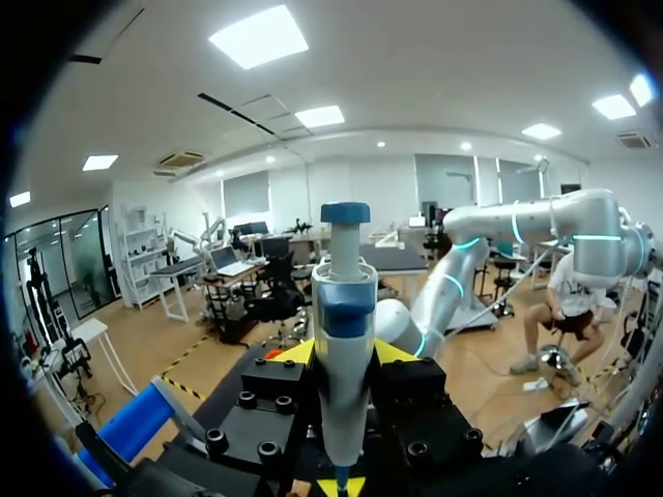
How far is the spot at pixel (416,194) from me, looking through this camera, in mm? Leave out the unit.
4819
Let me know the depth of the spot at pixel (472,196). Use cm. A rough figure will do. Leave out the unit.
462
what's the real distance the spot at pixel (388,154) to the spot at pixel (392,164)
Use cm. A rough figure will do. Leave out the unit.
24
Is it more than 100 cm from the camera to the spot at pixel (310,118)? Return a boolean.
true
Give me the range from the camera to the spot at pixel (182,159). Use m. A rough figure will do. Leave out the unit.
2.91
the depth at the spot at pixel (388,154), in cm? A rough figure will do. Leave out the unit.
468
